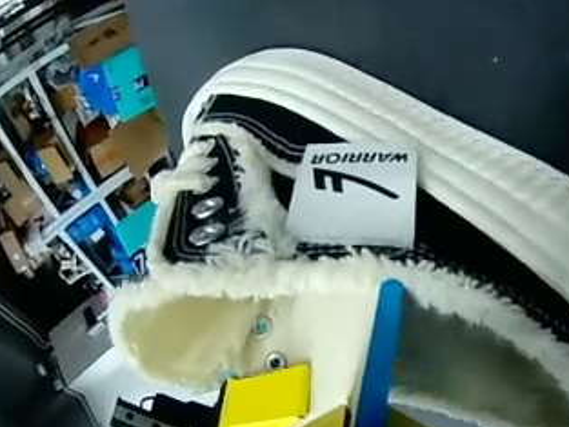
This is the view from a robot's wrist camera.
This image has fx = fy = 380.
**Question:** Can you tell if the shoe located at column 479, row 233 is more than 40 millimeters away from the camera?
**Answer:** yes

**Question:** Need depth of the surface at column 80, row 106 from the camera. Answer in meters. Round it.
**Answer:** 2.37 meters

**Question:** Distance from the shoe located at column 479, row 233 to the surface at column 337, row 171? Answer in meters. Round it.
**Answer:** 0.05 meters

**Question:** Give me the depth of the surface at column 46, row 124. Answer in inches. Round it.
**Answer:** 88 inches

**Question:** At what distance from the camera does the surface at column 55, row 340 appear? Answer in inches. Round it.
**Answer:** 135 inches

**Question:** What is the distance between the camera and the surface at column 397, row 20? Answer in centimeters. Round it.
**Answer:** 12 centimeters

